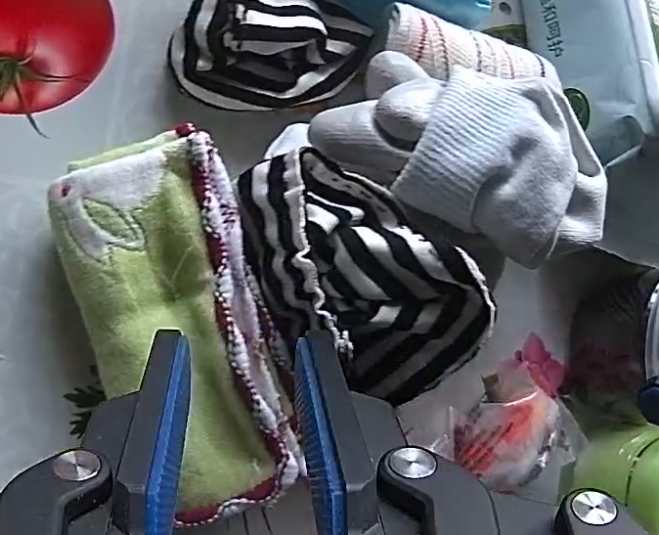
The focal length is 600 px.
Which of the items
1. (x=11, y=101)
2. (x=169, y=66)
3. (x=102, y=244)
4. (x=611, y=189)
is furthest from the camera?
(x=611, y=189)

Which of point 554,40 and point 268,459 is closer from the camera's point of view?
point 268,459

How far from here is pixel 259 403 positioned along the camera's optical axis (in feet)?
0.535

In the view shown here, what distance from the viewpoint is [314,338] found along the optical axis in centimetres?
12.0

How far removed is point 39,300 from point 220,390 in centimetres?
6.8

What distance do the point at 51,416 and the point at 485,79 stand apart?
6.96 inches

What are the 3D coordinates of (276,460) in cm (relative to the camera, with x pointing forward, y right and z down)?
(17.0, -1.4, 5.7)

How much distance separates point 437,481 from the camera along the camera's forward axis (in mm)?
81

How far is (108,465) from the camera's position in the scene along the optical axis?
0.081 metres

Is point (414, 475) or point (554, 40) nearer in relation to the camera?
point (414, 475)

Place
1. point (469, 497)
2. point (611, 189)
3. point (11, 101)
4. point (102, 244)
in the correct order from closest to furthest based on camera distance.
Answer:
point (469, 497) → point (102, 244) → point (11, 101) → point (611, 189)

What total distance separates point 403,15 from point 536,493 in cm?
20.7

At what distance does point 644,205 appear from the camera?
0.778 feet

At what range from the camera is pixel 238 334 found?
0.162m

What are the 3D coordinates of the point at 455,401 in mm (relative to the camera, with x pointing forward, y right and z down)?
(235, 51, 54)

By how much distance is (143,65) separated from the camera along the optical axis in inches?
7.82

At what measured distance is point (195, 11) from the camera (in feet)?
0.610

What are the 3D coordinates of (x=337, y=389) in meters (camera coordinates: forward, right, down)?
(0.104, 0.002, 0.021)

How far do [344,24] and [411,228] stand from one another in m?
0.084

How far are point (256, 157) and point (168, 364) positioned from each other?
4.62 inches

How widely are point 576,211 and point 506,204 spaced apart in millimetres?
34

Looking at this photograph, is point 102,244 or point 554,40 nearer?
point 102,244

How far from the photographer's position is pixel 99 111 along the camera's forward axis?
7.54 inches
